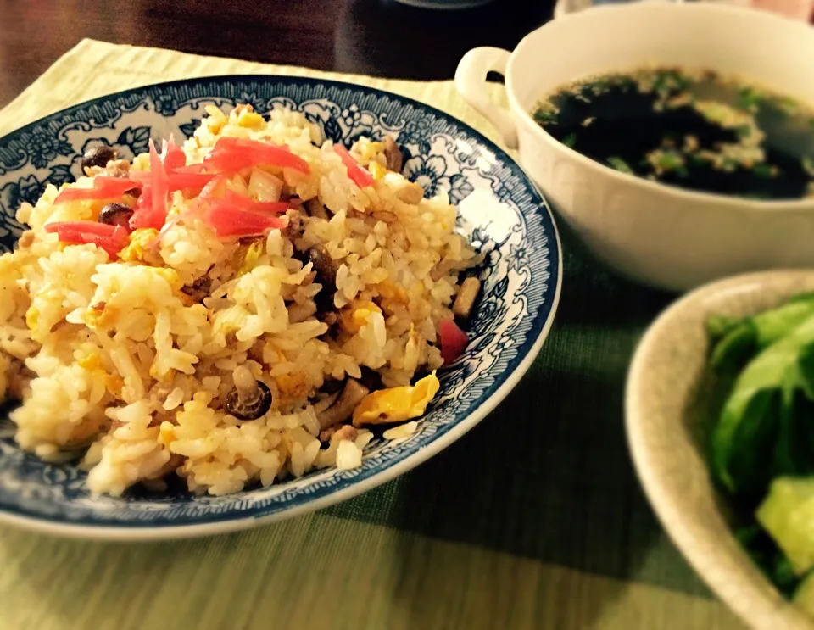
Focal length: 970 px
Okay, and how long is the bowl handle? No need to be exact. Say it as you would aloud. Four centimetres.
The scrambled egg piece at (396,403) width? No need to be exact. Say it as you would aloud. One centimetre.
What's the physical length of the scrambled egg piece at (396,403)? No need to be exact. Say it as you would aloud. Three centimetres.
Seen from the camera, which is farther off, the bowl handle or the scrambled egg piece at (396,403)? The bowl handle.
